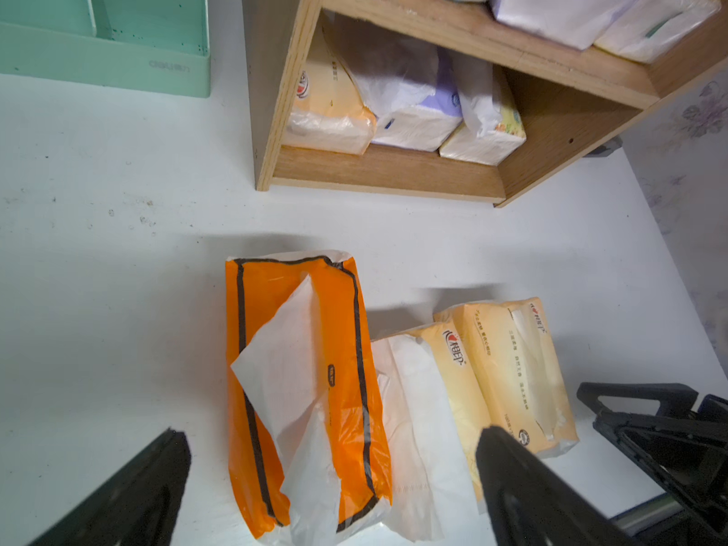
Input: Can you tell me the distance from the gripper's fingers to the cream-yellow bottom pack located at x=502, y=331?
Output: 22.8 centimetres.
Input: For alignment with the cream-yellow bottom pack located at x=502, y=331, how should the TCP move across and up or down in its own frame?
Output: Right: 14.8 centimetres and down: 7.9 centimetres.
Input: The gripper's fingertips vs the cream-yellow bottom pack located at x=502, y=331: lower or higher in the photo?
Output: Lower.
